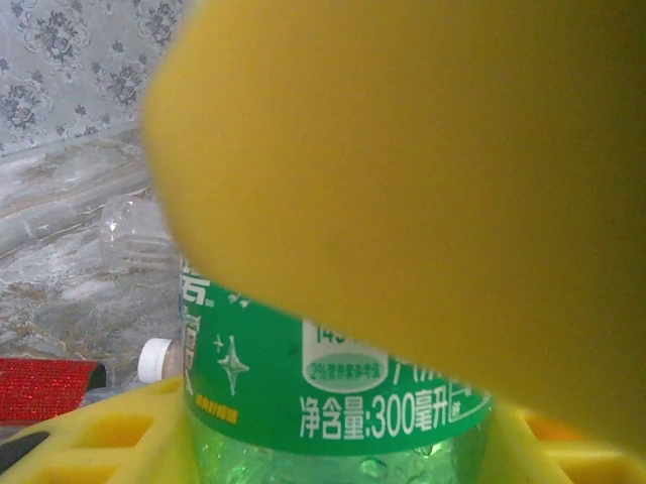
(1) What's the range from the camera to the spot at pixel [114, 139]?
Solution: Around 18.2 inches.
(2) Point to a green plastic bottle, then give the depth in inches.
Solution: [252, 373], 2.3 inches
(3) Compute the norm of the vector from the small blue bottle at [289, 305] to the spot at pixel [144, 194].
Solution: This photo doesn't show any small blue bottle.
